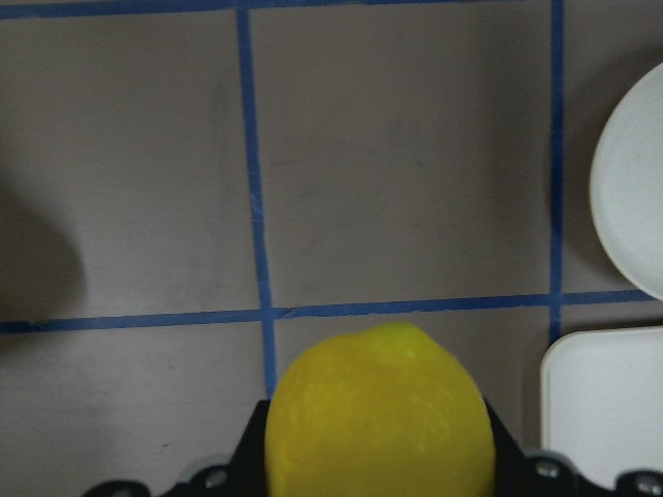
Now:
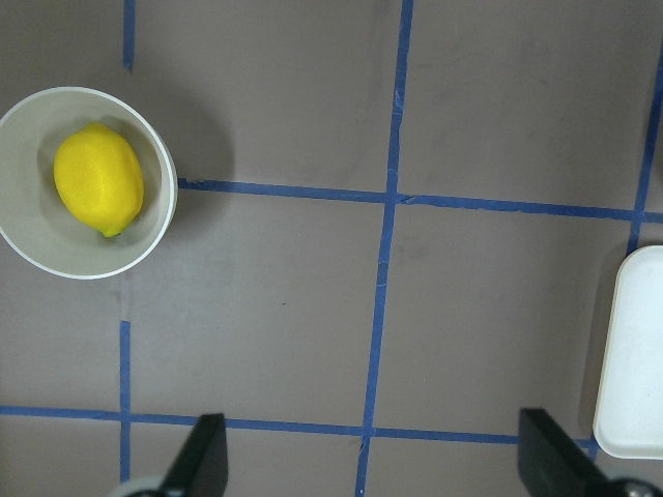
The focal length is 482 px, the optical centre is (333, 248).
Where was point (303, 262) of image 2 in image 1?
[176, 398]
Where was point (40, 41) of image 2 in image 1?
out of view
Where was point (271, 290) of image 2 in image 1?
[146, 433]
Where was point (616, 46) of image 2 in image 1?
[500, 113]
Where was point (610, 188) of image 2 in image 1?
[518, 273]
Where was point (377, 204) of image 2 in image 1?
[253, 322]
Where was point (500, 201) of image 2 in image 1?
[393, 302]
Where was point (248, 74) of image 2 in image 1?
[79, 197]
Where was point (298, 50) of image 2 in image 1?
[133, 163]
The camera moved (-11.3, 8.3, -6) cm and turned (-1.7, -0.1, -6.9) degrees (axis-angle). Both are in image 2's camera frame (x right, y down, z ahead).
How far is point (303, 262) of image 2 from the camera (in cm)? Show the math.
In image 1: (176, 398)
Lens distortion: small
Without the rotation = (176, 398) rotated by (1.7, 0.1, 6.9) degrees = (162, 363)
Parallax in x = 162 − 303 = -141 px
Pixels from centre = 162 − 333 = -171 px
Depth = (focal length × move right − pixels from centre × move ahead) / parallax = (482 × (-11.3) − (-171) × (-6)) / (-141) = (-5446.6 − 1026) / (-141) = -6472.6 / (-141) = 45.9 cm
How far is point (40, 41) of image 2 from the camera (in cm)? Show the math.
In image 1: out of view, so can't triangulate
Estimated depth ≈ 42.8 cm
